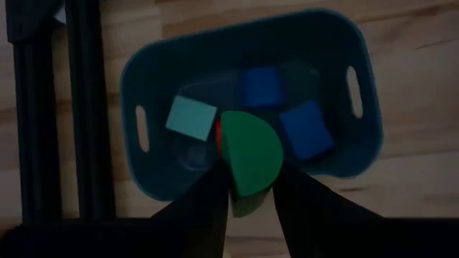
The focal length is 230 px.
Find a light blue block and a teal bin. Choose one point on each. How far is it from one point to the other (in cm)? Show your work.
Light blue block: at (191, 118), depth ~ 18.5 cm
Teal bin: at (351, 153), depth ~ 14.9 cm
Difference across the image ~ 11.2 cm
Depth difference = 18.5 - 14.9 = 3.6 cm
Straight-line distance = sqrt(difference across the image**2 + depth difference**2) = sqrt(11.2**2 + 3.6**2) = 11.8 cm
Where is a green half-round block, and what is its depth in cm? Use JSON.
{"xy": [247, 153], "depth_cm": 8.4}
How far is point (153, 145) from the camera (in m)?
0.176
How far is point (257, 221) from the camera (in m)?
0.196
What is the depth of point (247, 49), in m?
0.170
